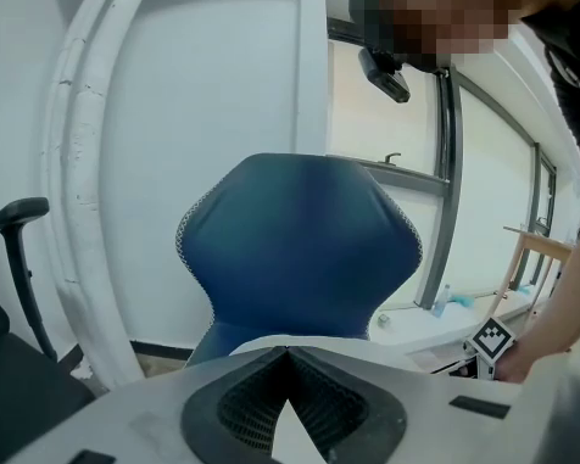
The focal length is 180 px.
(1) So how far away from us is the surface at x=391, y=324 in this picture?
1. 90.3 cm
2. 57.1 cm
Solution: 1. 90.3 cm
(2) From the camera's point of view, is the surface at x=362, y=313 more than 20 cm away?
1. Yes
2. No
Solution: 1. Yes
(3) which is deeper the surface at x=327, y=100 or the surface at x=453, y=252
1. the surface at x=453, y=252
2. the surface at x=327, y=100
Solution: 1. the surface at x=453, y=252
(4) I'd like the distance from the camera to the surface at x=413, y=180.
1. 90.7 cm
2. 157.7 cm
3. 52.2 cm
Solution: 1. 90.7 cm
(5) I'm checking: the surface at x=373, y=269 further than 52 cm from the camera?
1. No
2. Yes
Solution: 1. No
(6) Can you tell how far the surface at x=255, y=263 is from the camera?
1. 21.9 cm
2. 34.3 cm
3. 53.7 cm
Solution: 2. 34.3 cm
